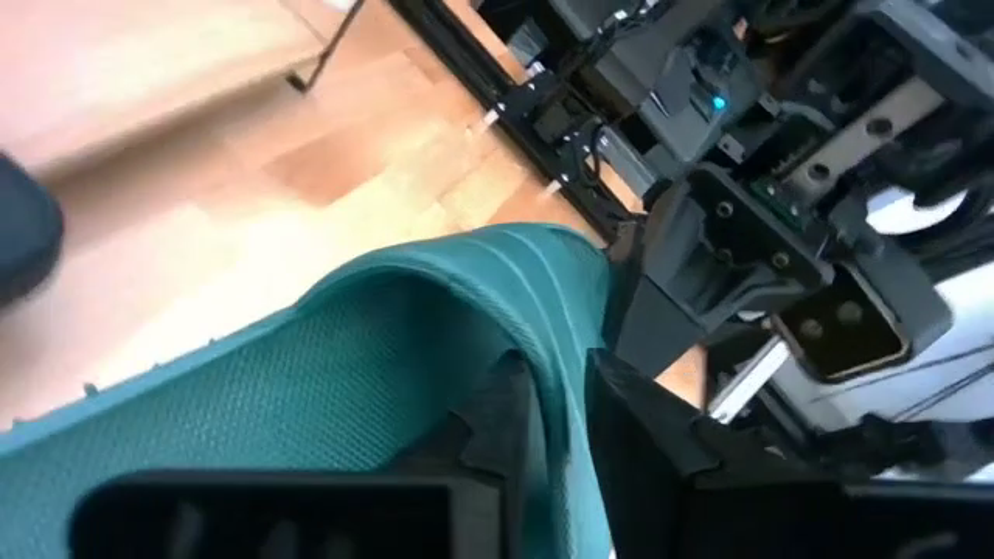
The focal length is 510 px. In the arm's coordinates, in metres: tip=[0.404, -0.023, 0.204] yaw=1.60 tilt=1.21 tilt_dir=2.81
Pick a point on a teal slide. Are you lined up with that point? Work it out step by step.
Teal slide: pixel (312, 393)
Where the gripper would land if it went straight down: (543, 375)
Offset right in the image: about -0.026 m
Offset up in the image: about 0.012 m (measured parallel to the ground, though from here the point appears below the landing spot)
Image right, in the arm's axes = (cos(yaw), sin(yaw)) = (cos(1.60), sin(1.60)) = (-0.029, 1.000)
Image up, in the arm's axes = (-sin(yaw), cos(yaw)) = (-1.000, -0.029)
Move = offset right * image right + offset up * image up = -0.026 * (-0.029, 1.000) + 0.012 * (-1.000, -0.029) = (-0.011, -0.026) m
Target = tip + move = (0.404, -0.023) + (-0.011, -0.026) = (0.393, -0.049) m
Distance to move = sqrt((-0.011)^2 + (-0.026)^2) = 0.028 m
Lined up (within 0.02 m)? 0.028 >= 0.02, so no
